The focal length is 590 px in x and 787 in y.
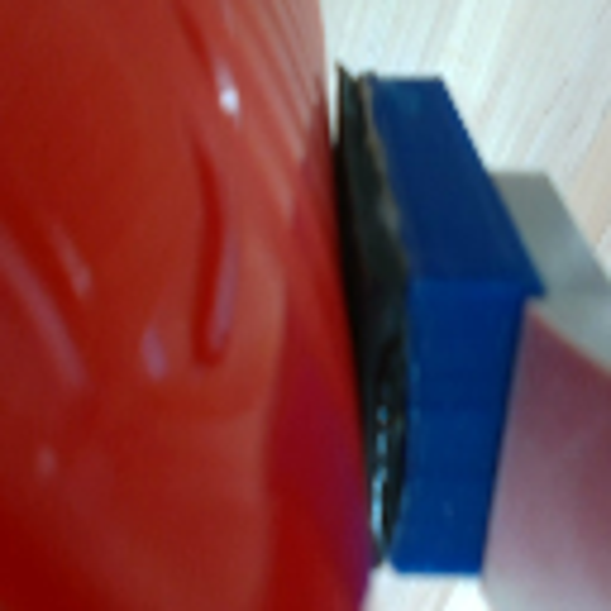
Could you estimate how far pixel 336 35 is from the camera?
1.051 feet

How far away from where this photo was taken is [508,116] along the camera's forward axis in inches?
13.28

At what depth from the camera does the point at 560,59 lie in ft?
1.061

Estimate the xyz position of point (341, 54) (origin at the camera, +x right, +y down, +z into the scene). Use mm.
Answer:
(19, -102, 325)

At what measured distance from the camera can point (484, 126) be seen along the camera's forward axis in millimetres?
340

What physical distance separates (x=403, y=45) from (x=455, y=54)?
0.029 metres

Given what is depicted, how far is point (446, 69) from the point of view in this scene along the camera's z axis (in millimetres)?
327

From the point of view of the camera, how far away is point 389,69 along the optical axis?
0.328 meters

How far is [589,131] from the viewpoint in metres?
0.340

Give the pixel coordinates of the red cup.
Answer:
(155,312)

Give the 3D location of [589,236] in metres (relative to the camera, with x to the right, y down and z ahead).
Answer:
(0.176, -0.031, 0.369)

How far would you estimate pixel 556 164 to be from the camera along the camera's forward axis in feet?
1.145
